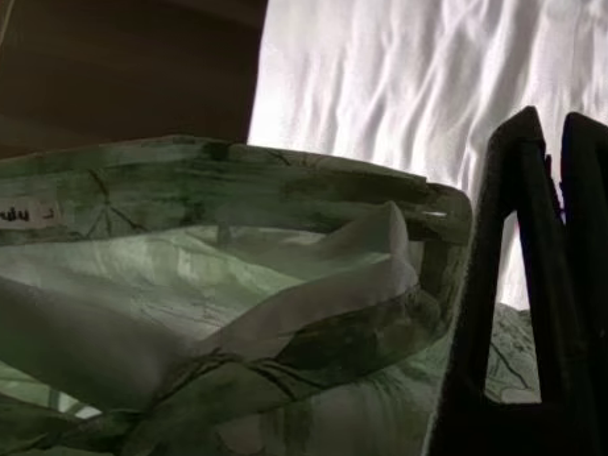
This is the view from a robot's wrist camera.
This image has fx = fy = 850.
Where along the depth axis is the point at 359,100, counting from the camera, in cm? In this image, the depth of the point at 359,100 is roughly 81.0 centimeters.
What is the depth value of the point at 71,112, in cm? The depth of the point at 71,112 is 169.1 centimeters.
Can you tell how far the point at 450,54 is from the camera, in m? The z-distance from the camera to the point at 450,54 is 0.695 meters.
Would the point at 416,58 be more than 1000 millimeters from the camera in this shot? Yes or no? no
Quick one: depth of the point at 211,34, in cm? Looking through the camera, the point at 211,34 is about 176.3 centimeters away.
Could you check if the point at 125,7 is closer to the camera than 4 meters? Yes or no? yes
